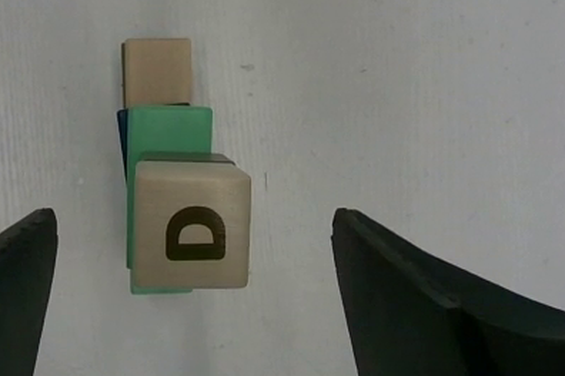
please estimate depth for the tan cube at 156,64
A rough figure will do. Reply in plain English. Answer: Around 10 inches.
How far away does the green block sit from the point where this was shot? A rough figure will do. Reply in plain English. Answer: 8 inches, roughly.
